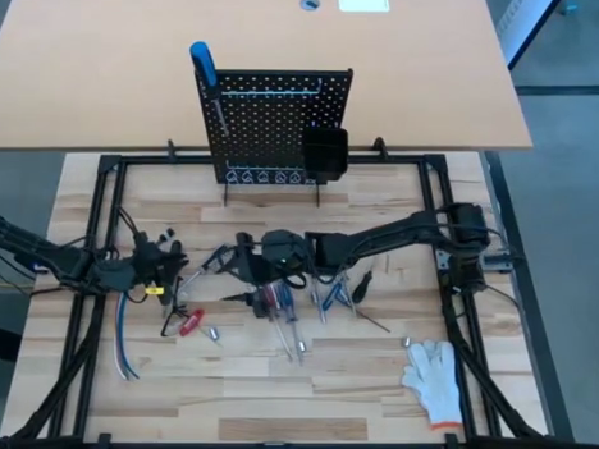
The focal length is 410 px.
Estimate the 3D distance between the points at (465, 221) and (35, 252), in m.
0.81
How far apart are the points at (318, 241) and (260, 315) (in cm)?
18.5
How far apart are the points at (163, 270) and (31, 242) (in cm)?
26.9
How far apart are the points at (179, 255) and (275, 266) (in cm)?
27.2
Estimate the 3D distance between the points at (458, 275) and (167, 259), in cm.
65.8
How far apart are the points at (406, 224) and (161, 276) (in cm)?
52.8
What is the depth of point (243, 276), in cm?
78.1
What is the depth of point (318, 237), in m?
0.81
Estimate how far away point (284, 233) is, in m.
0.75
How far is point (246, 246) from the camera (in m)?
0.85
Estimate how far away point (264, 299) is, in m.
0.82
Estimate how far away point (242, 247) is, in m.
0.85
